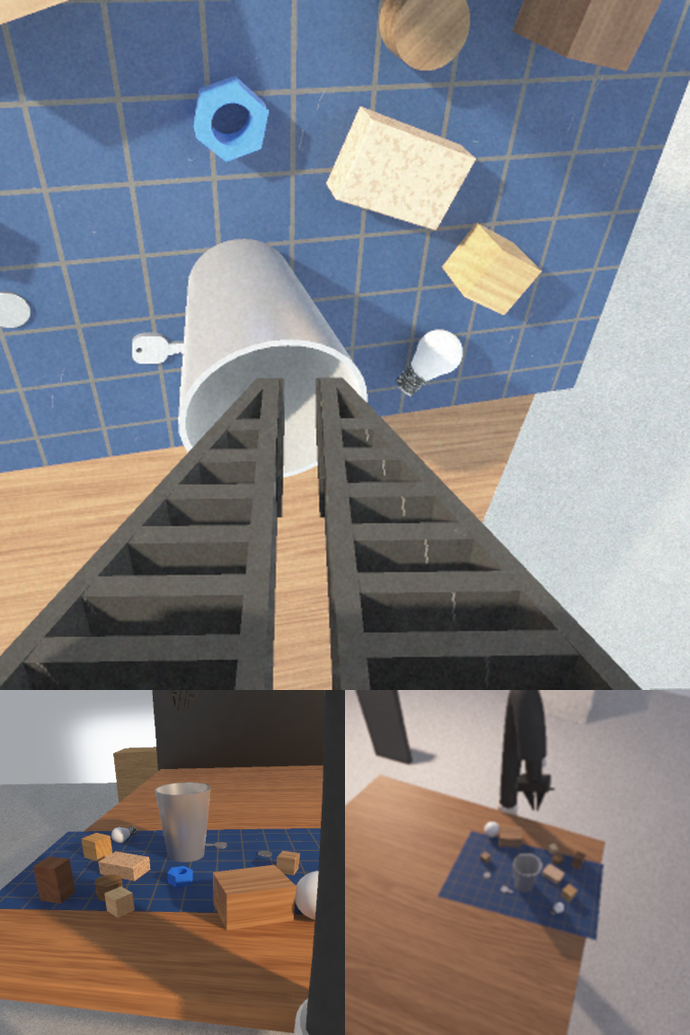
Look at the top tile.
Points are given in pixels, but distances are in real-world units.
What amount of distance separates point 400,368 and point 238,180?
18.6 cm

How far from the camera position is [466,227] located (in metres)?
0.399

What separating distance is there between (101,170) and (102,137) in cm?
1.7

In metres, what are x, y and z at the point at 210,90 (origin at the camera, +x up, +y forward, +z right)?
(0.121, 0.299, -0.064)

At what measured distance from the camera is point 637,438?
6.698 feet

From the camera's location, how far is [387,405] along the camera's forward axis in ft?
1.569

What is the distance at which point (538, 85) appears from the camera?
0.354 m

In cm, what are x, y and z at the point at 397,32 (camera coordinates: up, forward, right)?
(14.3, 29.3, 2.4)

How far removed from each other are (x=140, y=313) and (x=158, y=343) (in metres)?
0.024

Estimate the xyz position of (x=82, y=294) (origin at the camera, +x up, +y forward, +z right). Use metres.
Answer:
(0.028, 0.354, -0.150)

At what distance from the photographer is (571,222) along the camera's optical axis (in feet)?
1.373

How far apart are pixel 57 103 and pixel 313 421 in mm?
198

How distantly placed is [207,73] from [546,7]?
16.3 centimetres

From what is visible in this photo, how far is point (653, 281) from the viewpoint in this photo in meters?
1.625

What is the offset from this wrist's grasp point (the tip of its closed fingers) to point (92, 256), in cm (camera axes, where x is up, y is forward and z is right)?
(5.9, 21.4, -12.9)

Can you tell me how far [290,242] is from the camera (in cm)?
37.0

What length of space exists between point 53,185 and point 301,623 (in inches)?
19.70

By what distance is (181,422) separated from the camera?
28.0 centimetres

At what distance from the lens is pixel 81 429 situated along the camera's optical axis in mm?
412
